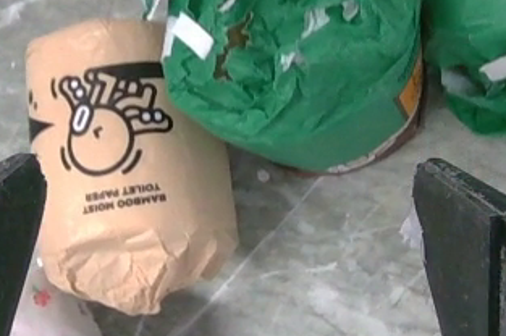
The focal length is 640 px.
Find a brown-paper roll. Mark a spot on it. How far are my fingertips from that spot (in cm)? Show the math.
Where the fingertips would meet: at (238, 162), depth ≈ 14.9 cm
Brown-paper roll: at (139, 209), depth ≈ 30.0 cm
Forward = object depth - fingertip depth = 30.0 - 14.9 = 15.1 cm
Right of the fingertips ≈ -5.0 cm
Down from the fingertips ≈ 3.9 cm
Straight-line distance = sqrt(forward^2 + right^2 + down^2) = sqrt(15.1^2 + (-5.0)^2 + 3.9^2) = 16.4 cm
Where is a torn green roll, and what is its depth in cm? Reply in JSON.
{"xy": [291, 50], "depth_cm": 22.6}
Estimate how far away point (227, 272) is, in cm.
37.7
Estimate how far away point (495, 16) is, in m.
0.253
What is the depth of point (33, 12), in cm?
46.5
